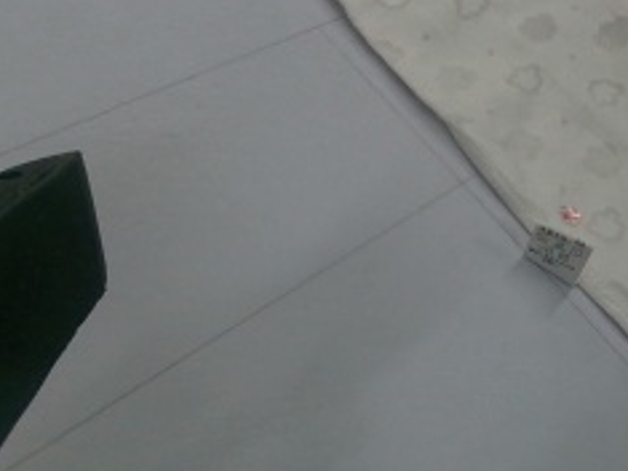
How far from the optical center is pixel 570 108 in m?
0.236

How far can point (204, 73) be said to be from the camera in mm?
224

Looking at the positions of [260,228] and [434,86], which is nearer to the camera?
[260,228]

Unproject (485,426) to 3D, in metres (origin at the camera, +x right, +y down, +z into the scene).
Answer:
(0.051, 0.057, 0.171)

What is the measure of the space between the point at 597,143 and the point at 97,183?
19.1 centimetres

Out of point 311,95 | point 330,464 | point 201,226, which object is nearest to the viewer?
point 330,464

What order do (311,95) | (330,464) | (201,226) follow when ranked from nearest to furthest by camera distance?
(330,464)
(201,226)
(311,95)

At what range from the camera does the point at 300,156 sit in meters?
0.211

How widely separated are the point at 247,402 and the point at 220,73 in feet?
0.412

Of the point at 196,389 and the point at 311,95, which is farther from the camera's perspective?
the point at 311,95

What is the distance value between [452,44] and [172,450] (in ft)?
0.624

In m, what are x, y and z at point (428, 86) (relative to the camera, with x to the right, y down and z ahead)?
(0.046, -0.060, 0.231)

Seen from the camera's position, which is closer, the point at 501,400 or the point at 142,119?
the point at 501,400

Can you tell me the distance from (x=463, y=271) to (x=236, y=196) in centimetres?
8.2

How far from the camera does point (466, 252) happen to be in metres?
0.200

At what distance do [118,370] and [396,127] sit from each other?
0.131 metres

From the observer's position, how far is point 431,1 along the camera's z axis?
0.828 feet

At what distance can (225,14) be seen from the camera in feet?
0.789

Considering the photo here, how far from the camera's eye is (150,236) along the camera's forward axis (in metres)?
0.188

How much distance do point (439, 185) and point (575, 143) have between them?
2.51 inches

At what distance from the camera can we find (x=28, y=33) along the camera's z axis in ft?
0.730

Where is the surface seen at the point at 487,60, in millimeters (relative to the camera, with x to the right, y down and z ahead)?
(74, -74, 242)

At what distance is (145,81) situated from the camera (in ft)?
0.717
